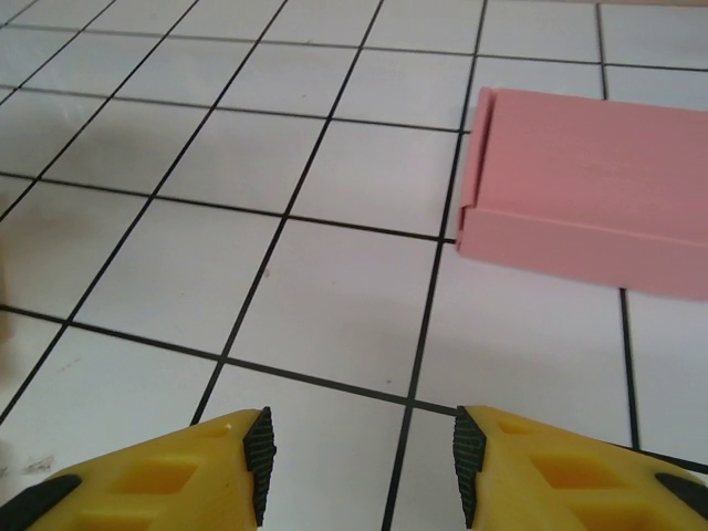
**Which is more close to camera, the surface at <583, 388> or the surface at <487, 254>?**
the surface at <583, 388>

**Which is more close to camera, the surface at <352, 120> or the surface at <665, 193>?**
the surface at <665, 193>

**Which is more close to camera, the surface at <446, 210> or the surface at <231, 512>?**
the surface at <231, 512>

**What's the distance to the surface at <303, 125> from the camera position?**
33.3 cm

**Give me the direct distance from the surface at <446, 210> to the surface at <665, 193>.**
11.3 cm

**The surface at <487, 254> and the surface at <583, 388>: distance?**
8.3 cm

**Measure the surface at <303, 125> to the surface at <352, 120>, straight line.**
3.7 cm

